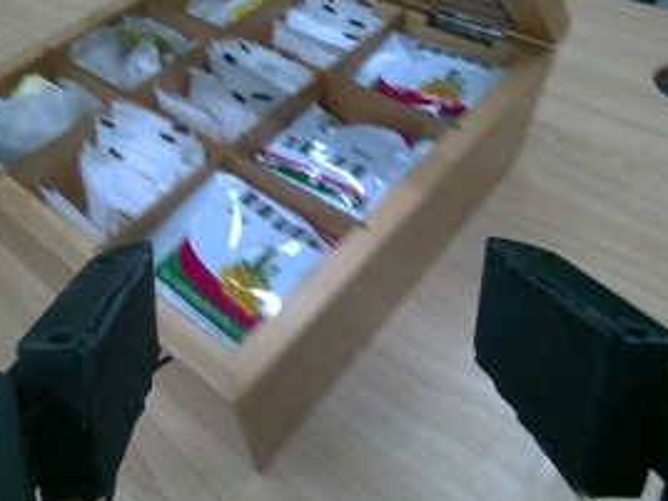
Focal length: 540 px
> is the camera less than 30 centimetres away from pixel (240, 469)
yes
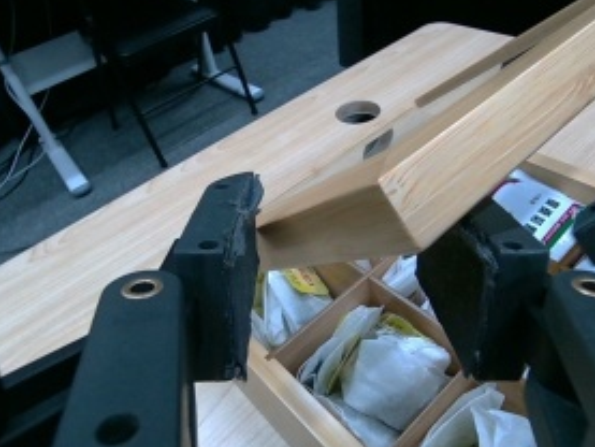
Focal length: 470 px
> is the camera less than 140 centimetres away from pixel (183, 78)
no
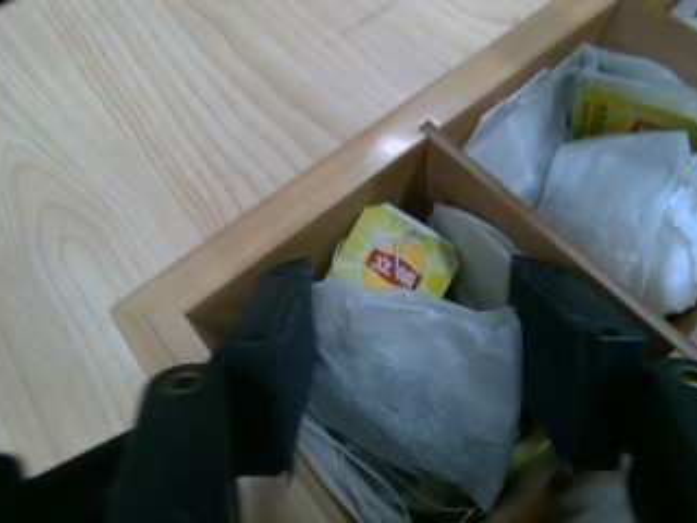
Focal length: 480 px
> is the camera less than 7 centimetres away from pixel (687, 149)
no
